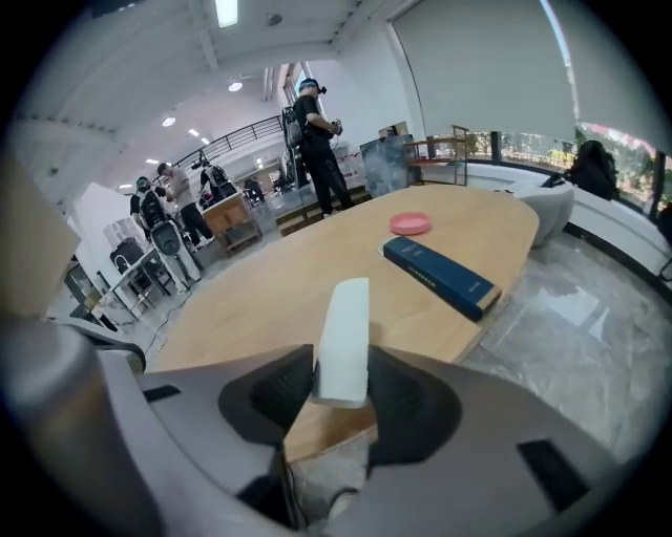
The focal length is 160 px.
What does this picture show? A gripper's-eye view of a bright indoor workspace with items on a wooden table and people standing in the background.
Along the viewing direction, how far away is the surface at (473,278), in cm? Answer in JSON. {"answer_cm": 14.3}
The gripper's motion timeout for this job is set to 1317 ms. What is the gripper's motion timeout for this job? The motion timeout is 1317 ms.
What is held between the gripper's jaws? A white block-like object
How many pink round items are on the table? One
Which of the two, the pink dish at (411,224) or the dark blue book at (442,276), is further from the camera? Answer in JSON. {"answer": "pink dish"}
